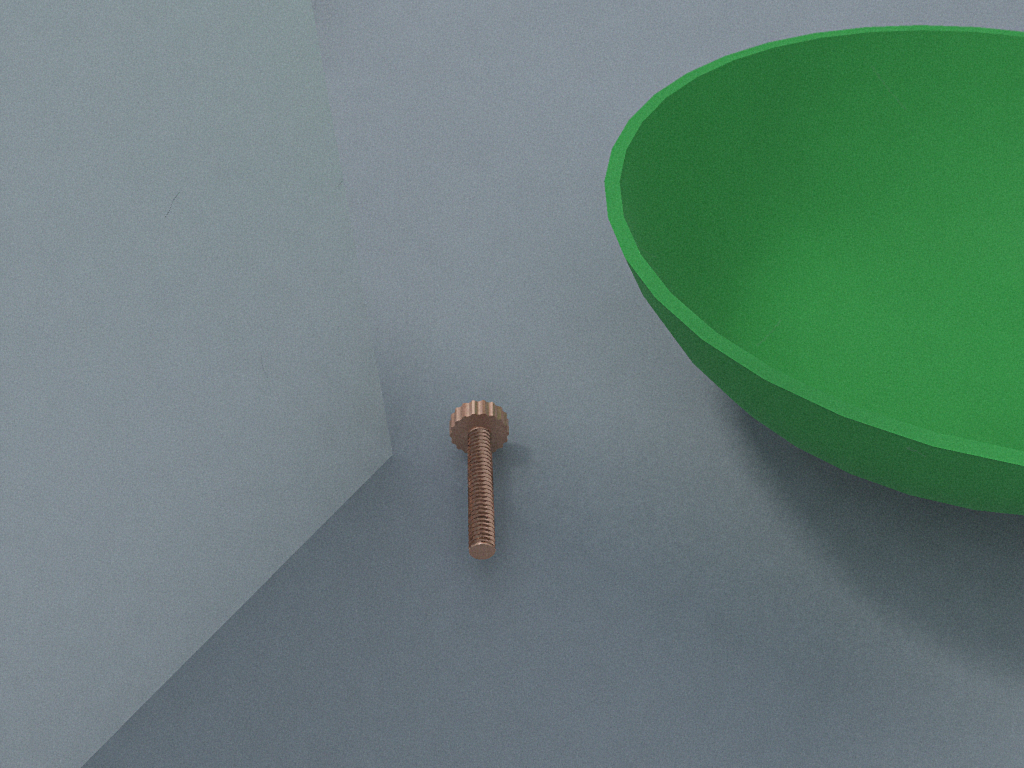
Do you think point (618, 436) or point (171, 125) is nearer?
point (171, 125)

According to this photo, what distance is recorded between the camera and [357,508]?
0.198 m

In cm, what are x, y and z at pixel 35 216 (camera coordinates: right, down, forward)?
(-5.6, -2.0, 11.9)

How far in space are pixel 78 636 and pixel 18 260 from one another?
6.1 centimetres

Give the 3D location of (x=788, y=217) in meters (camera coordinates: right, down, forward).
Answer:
(0.067, -0.040, 0.244)

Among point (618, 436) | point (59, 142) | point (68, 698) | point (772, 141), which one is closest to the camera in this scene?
point (59, 142)

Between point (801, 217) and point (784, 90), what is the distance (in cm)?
3.1

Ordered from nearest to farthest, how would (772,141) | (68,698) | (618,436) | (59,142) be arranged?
(59,142) < (68,698) < (618,436) < (772,141)

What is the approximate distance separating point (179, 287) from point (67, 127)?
0.029 meters

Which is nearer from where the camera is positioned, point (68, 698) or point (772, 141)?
point (68, 698)

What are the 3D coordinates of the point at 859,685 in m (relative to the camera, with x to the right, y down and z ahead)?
(0.057, 0.049, 0.165)

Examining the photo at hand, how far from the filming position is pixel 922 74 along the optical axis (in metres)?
0.245

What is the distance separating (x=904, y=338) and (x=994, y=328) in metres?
0.021

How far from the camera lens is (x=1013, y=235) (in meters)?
0.240

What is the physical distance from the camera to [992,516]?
0.621ft

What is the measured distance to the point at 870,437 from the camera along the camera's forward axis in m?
0.149

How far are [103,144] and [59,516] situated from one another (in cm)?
5.1

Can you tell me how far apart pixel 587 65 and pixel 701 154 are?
119 millimetres

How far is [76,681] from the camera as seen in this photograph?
153mm

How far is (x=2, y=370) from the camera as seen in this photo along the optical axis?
0.123 m

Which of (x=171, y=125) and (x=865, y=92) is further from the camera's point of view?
(x=865, y=92)

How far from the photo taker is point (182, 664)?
0.173 m

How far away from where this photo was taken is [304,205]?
0.159 metres
